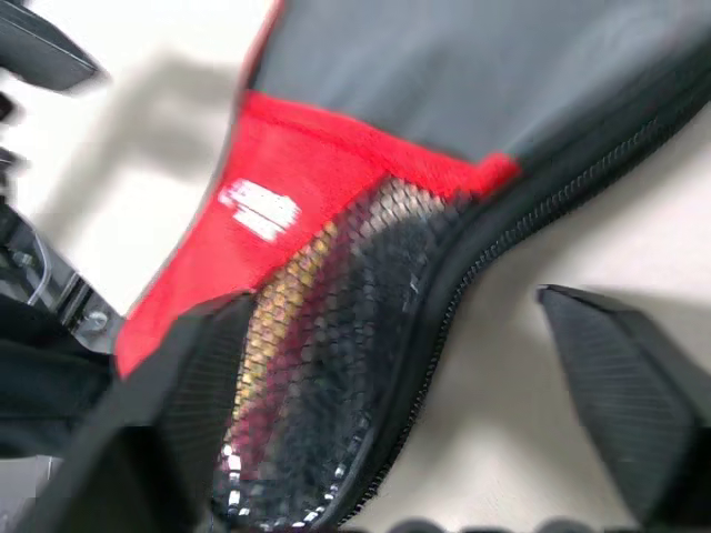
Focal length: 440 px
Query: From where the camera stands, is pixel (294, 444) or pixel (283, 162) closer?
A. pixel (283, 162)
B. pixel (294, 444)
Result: B
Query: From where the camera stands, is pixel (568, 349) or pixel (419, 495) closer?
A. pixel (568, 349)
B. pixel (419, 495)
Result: A
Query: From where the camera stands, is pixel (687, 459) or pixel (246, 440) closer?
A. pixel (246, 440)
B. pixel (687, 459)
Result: B
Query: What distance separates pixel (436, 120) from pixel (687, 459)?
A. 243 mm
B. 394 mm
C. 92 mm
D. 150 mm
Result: C
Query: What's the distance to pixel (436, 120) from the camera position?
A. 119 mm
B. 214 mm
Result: A
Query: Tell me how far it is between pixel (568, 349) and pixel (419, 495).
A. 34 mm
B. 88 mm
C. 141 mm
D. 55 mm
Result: D
